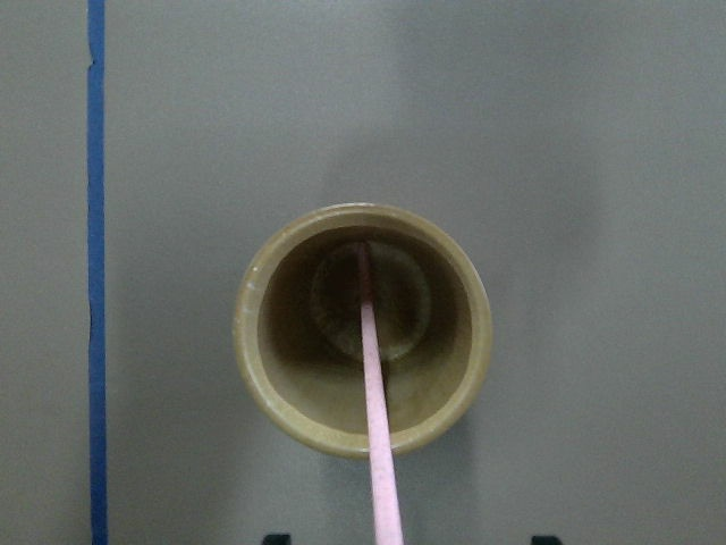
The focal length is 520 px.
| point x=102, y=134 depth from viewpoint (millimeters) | 303 |
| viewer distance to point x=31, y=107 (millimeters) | 304 |
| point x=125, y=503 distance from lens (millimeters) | 307 |
